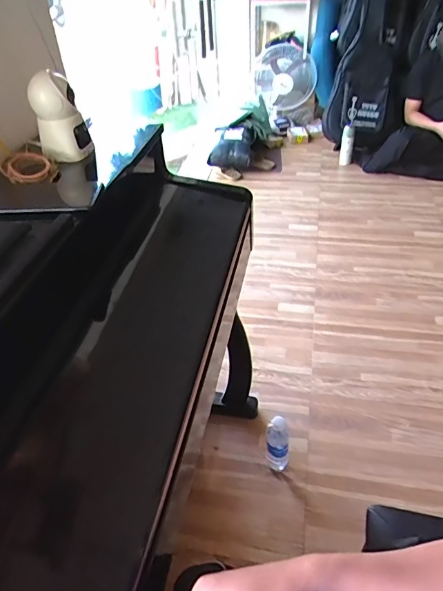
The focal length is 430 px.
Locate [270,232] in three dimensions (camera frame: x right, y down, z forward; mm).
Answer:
(230, -298, 2032)

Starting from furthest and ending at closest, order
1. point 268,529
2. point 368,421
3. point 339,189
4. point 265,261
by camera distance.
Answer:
point 339,189 > point 265,261 > point 368,421 > point 268,529

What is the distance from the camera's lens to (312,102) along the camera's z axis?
2.664 metres

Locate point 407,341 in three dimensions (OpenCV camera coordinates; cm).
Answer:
(66.8, 16.5, 154.7)

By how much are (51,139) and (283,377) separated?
1062 mm

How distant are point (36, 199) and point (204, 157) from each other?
1985 mm

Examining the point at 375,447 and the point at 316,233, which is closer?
the point at 375,447

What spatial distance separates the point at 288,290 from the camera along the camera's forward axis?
1764 millimetres

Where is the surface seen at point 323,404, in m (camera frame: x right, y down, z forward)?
(0.327, 0.349, 1.373)

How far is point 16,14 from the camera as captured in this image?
0.666m

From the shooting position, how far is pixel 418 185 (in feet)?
7.254

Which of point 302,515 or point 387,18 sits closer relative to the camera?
point 302,515

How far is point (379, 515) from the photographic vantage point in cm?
69.1

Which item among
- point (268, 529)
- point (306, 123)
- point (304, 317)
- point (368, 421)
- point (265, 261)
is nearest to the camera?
point (268, 529)

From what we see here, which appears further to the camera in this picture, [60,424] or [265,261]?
[265,261]

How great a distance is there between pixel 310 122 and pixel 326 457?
83.63 inches

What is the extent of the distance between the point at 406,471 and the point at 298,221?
1244 mm

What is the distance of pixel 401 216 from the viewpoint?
6.724 feet

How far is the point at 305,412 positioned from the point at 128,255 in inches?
30.97

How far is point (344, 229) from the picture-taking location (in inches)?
78.98

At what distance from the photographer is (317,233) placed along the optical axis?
2.017m

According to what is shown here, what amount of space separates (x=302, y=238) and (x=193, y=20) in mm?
1166

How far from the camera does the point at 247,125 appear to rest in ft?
8.297
